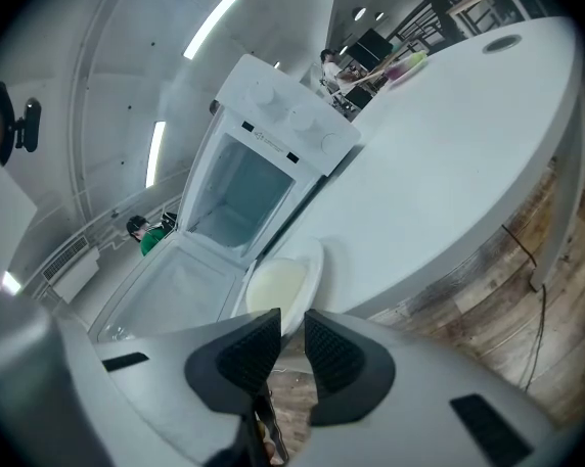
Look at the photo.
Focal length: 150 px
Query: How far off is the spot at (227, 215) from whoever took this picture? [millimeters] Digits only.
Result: 560
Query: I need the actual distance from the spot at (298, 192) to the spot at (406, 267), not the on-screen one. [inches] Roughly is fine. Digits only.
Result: 10
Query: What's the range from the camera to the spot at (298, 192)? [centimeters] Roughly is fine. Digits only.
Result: 31
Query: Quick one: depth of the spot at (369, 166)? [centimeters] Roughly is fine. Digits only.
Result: 18
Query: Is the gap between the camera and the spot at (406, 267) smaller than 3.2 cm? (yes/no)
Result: No
